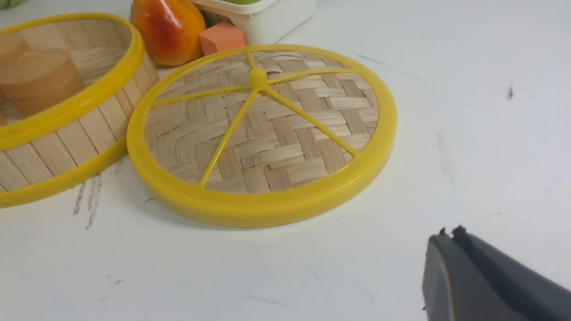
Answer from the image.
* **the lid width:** 208 millimeters
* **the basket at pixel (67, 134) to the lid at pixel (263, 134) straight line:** 156 millimeters
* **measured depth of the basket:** 319 millimeters
